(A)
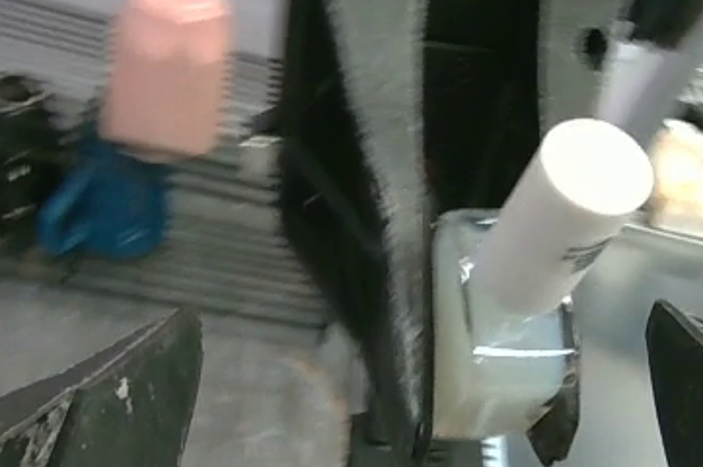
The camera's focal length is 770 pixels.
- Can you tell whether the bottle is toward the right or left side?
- Right.
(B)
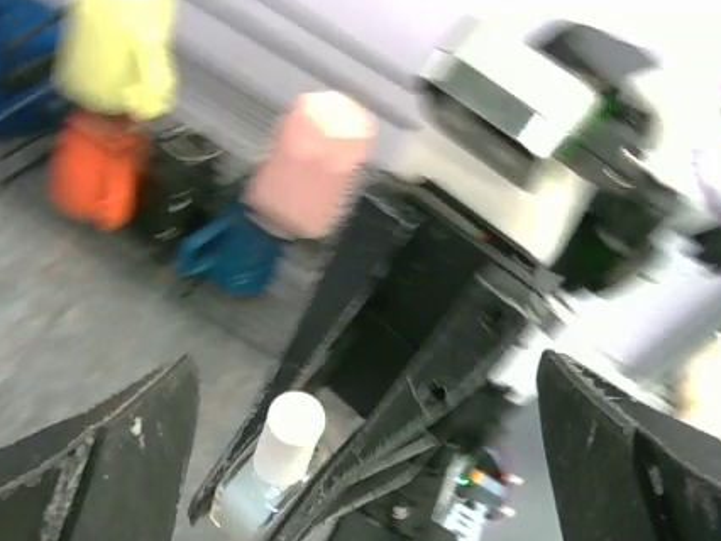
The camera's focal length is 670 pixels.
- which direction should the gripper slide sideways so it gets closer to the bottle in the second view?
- Left.
